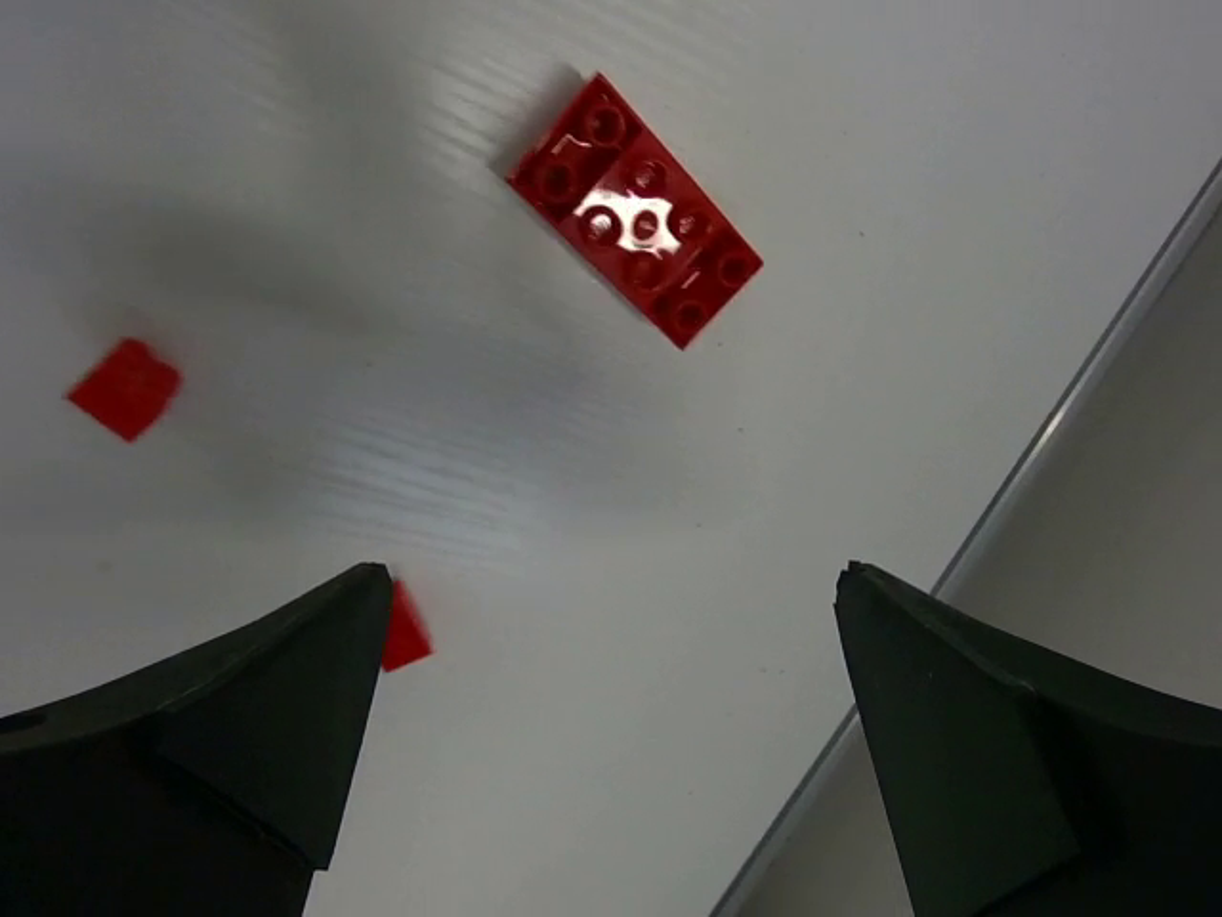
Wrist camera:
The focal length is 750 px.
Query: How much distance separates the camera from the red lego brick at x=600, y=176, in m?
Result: The camera is 0.177 meters from the red lego brick at x=600, y=176.
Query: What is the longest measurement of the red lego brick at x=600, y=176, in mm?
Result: It comes to about 60 millimeters.
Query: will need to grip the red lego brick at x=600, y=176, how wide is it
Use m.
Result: Close to 0.032 meters.
